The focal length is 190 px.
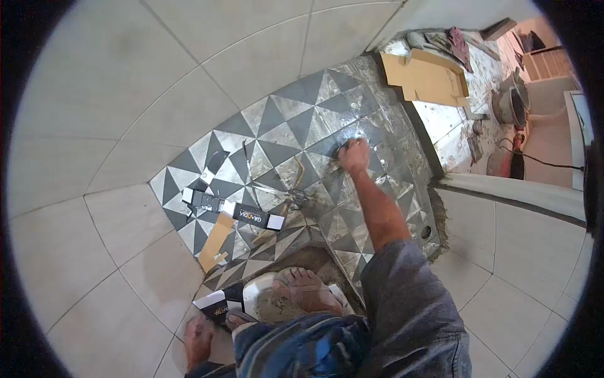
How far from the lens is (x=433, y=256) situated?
0.80 m

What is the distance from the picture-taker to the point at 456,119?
66.8cm

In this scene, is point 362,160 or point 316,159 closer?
point 362,160

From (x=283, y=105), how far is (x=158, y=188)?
61.5cm

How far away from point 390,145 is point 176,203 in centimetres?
91.2

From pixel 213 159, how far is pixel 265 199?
0.810ft

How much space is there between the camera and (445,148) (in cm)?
68.6

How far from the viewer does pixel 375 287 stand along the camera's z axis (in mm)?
254

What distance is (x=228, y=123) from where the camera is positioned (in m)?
0.65

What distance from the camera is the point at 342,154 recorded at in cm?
59.9

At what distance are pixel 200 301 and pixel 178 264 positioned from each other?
0.17m

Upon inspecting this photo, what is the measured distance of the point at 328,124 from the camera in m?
0.69

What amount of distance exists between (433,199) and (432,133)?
316mm

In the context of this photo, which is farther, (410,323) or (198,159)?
(198,159)

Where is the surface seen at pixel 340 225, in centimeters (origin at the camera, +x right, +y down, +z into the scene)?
(14.3, 14.1, 75.6)

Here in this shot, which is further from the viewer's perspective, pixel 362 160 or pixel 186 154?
pixel 186 154

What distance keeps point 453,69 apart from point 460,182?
0.58 m

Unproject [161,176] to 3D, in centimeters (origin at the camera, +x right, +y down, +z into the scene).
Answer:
(-58.7, -5.6, 63.7)

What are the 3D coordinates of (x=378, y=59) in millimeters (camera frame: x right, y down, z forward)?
(329, -580, 669)

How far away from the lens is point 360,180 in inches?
18.95

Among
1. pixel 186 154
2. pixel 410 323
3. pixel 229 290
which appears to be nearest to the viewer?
pixel 410 323

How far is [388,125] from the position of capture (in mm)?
725

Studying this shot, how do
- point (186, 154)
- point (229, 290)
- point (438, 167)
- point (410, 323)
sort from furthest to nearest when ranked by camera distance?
point (438, 167)
point (186, 154)
point (229, 290)
point (410, 323)
